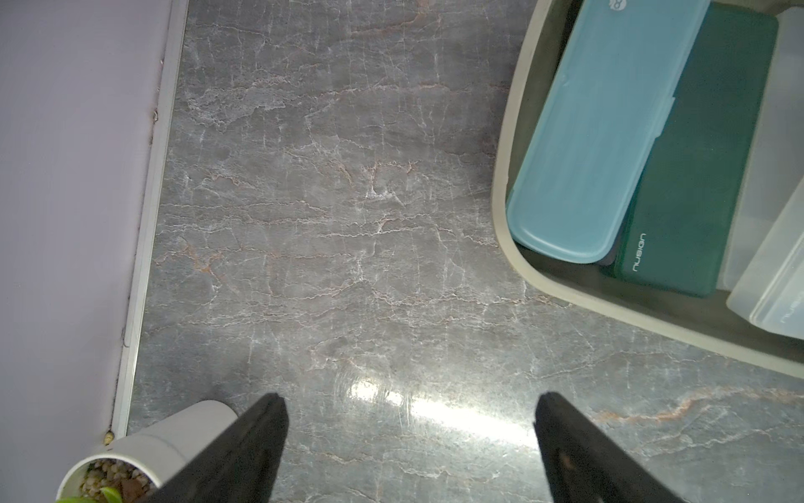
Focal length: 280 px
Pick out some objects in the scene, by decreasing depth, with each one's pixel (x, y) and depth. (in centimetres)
- white plant pot: [161, 449], 20.7 cm
- dark green case: [678, 218], 20.6 cm
- light blue plastic case: [610, 96], 19.1 cm

